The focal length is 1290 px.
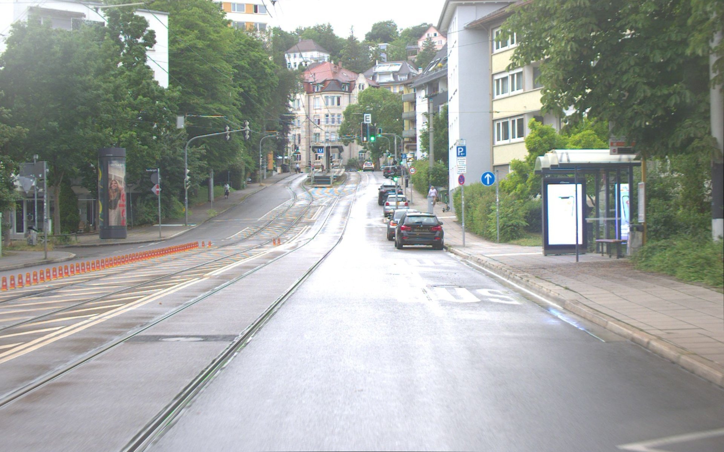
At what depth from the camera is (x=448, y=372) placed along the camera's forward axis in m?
12.3

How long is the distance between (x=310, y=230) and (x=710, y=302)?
181 ft

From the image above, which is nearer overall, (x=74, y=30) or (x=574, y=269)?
(x=574, y=269)

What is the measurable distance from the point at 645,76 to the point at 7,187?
27.6 metres

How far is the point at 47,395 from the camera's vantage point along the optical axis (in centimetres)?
1071

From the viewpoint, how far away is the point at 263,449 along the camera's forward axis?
27.1ft

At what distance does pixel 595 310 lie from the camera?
747 inches

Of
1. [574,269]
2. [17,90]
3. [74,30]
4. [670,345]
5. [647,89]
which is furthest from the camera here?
[74,30]

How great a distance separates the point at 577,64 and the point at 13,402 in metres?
18.6

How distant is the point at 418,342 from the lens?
49.3ft

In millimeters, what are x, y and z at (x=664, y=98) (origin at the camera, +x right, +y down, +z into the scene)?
(6250, -2515, 26490)

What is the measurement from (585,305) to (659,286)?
3511 mm

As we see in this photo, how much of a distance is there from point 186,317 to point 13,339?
3310 millimetres

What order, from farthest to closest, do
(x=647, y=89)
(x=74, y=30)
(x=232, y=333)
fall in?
1. (x=74, y=30)
2. (x=647, y=89)
3. (x=232, y=333)

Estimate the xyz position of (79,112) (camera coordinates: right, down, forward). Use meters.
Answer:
(-12.64, -4.88, 58.32)

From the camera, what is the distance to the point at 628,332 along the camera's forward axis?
1594 centimetres

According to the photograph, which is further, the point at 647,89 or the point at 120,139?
the point at 120,139

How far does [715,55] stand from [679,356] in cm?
1137

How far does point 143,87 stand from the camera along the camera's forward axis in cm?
7743

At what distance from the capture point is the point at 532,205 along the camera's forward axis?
53.8 metres

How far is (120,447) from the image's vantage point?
27.2ft

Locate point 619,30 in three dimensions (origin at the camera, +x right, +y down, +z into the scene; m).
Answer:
(5.52, -4.04, 27.43)

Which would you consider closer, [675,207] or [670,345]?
[670,345]
